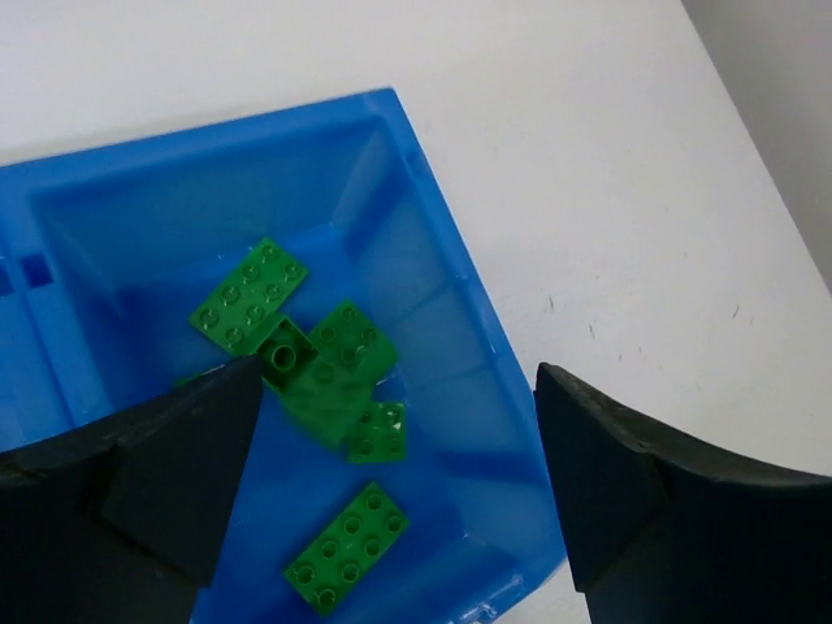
**With respect to the picture, does the small green brick @ <365, 529> head down or up to reach the blue tray @ <120, 234>?**
up

**The blue tray @ <120, 234> is fixed in place; which horizontal direction should the small green brick @ <365, 529> be shifted to reach it?**
left

**Does the small green brick @ <365, 529> measure less than 6 centimetres in width? True or false?**
true

